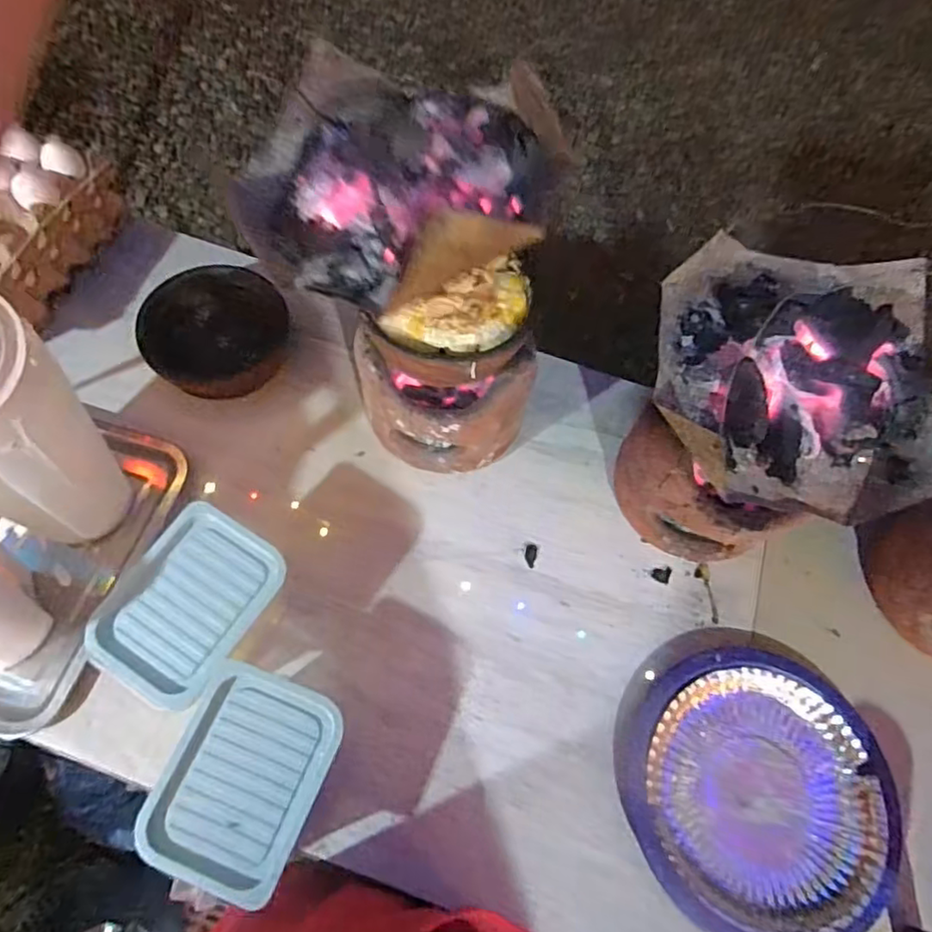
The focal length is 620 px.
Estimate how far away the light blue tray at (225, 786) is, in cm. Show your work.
Endpoints: (292, 682), (188, 887)
Actual size ≈ 17.9 cm
Size in pixels = sqrt((292 - 188)^2 + (887 - 682)^2) = 230 px
Distance = focal length * actual size / size in pixels = 620 * 17.9 / 230 = 48.3 cm
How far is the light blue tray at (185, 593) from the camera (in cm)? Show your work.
Endpoints: (243, 527), (124, 686)
Actual size ≈ 17.2 cm
Size in pixels = sqrt((243 - 124)^2 + (686 - 527)^2) = 199 px
Distance = focal length * actual size / size in pixels = 620 * 17.2 / 199 = 53.6 cm
